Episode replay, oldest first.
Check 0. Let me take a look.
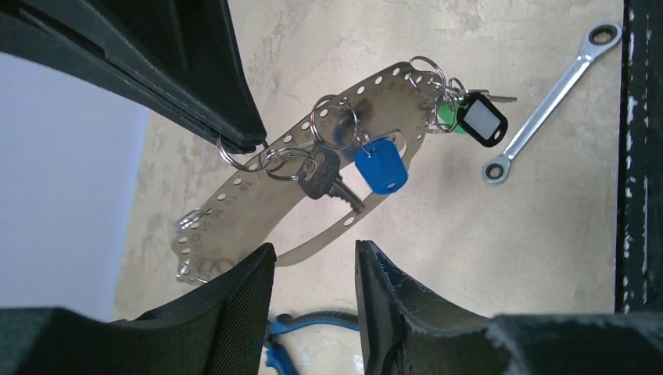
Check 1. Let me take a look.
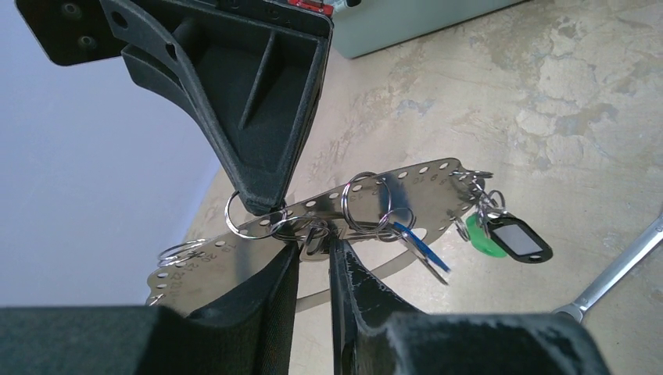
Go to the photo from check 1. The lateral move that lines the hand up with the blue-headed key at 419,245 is 48mm right.
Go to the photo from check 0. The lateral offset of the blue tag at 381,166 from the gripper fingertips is 29mm right.
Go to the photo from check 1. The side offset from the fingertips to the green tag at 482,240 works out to 81mm right.
